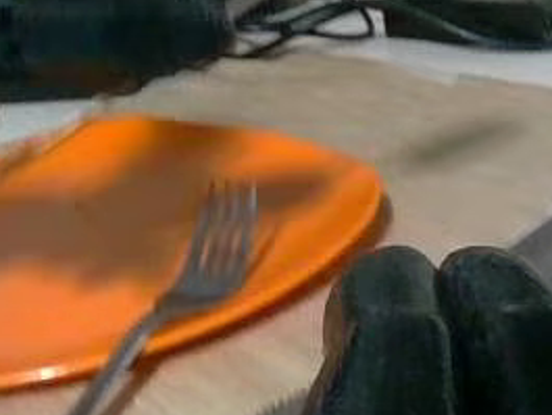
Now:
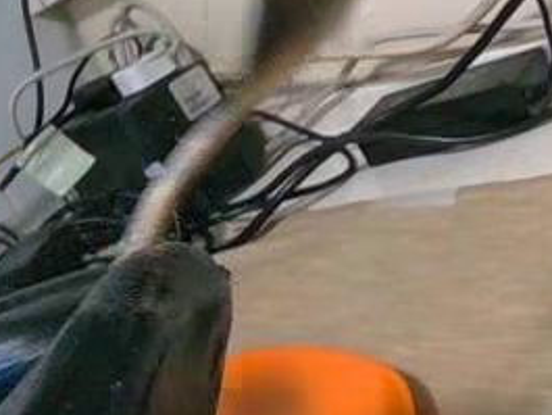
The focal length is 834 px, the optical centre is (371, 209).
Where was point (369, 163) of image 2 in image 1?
[387, 34]
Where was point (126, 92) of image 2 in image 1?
out of view
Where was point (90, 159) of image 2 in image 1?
out of view
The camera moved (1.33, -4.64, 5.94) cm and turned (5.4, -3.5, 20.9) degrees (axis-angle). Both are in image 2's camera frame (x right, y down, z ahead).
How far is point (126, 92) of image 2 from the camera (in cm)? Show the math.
Same point in image 1: out of view, so can't triangulate
Depth ≈ 67.8 cm
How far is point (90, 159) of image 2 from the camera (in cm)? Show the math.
Same point in image 1: out of view, so can't triangulate
Depth ≈ 68.5 cm
